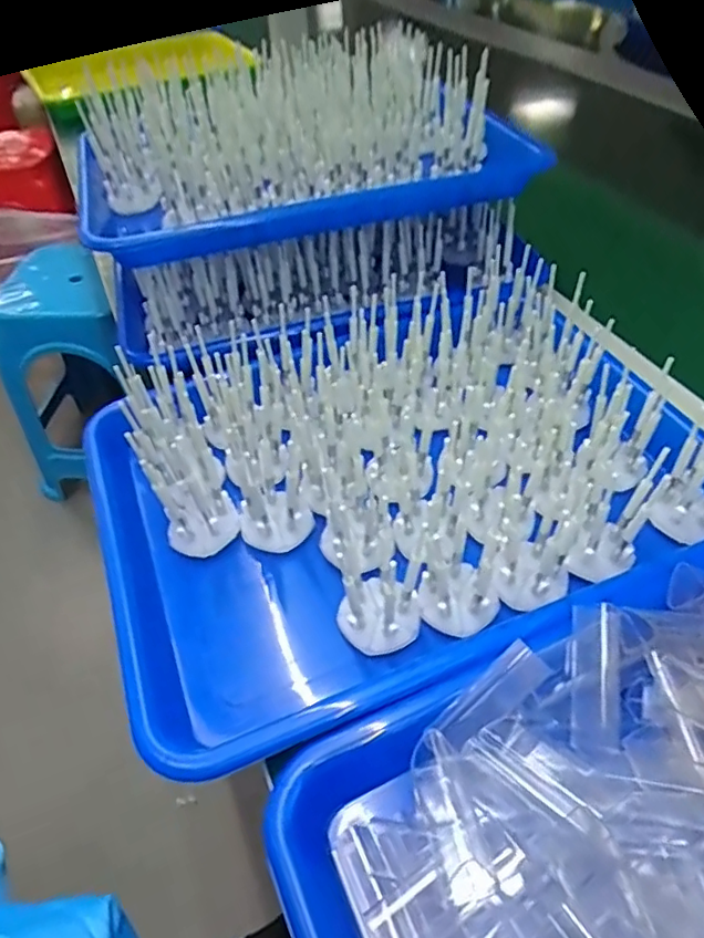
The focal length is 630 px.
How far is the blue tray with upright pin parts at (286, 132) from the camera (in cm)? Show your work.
Edges: (82, 236), (550, 149)
Actual size: about 35.6 cm
Size in the image = sqrt((550 - 82)^2 + (236 - 149)^2) = 476 px
Distance = focal length * actual size / size in the image = 630 * 35.6 / 476 = 47.1 cm
